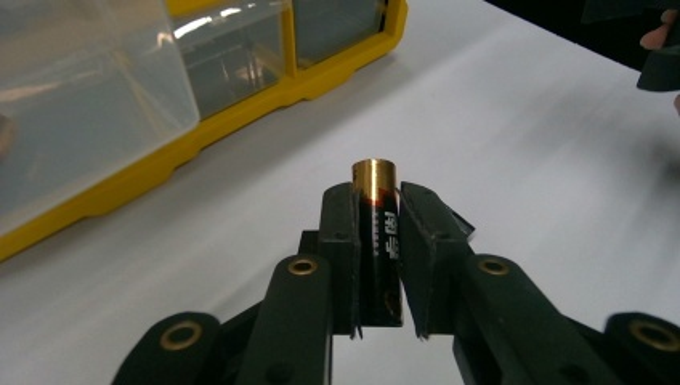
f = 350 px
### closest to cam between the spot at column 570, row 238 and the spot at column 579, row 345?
The spot at column 579, row 345

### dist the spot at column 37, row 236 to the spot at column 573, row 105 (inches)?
17.8 inches

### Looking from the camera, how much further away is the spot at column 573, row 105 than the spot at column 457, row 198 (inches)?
2.8 inches

